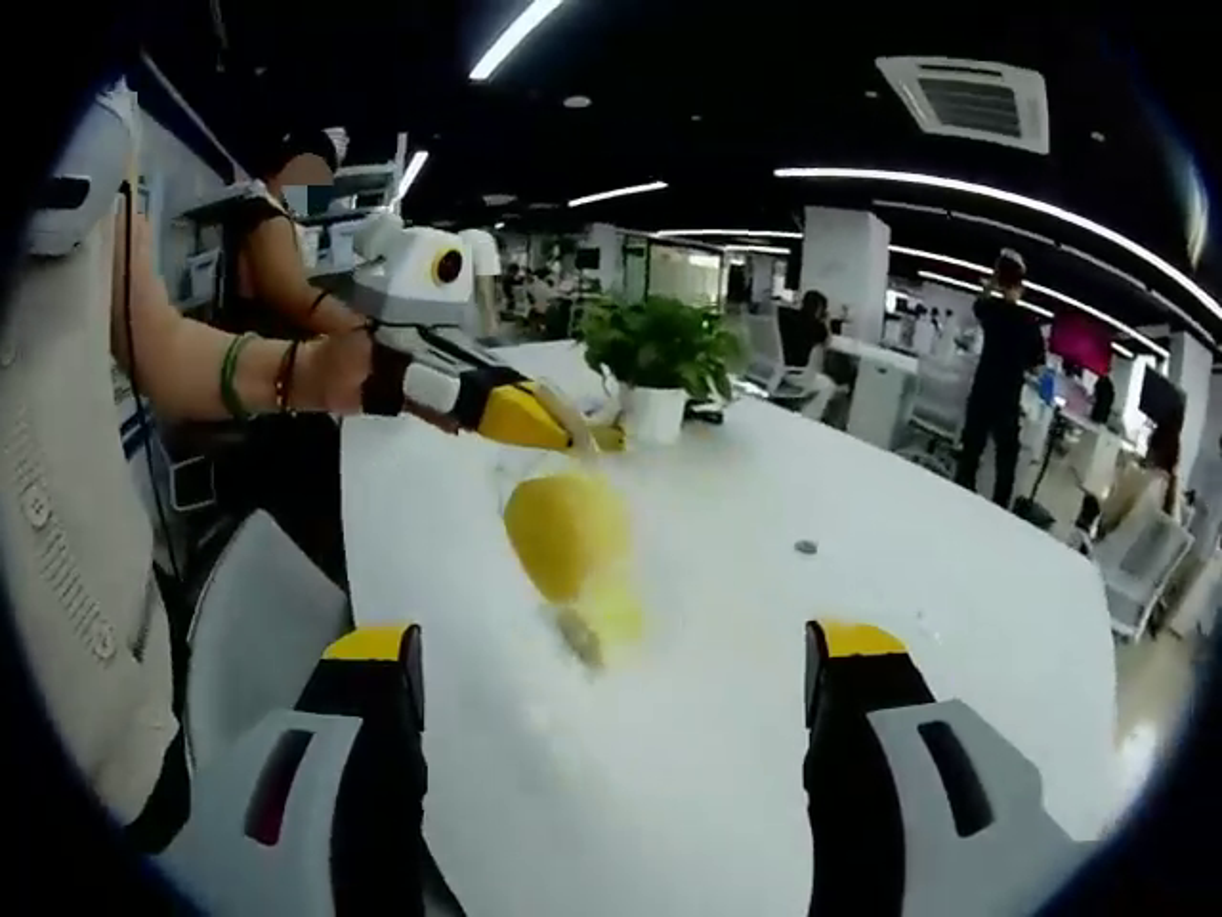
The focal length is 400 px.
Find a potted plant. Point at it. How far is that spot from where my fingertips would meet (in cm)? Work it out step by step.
Where the fingertips would meet: pixel (647, 616), depth ≈ 12.8 cm
Potted plant: pixel (669, 348), depth ≈ 77.9 cm
Forward = object depth − fingertip depth = 77.9 − 12.8 = 65.1 cm
Right of the fingertips ≈ 9.8 cm
Down from the fingertips ≈ -26.1 cm
Total distance = √(forward² + right² + down²) = √(65.1² + 9.8² + (-26.1)²) = 70.8 cm
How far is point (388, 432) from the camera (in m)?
0.886
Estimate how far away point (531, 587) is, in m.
0.476
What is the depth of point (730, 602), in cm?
46.2
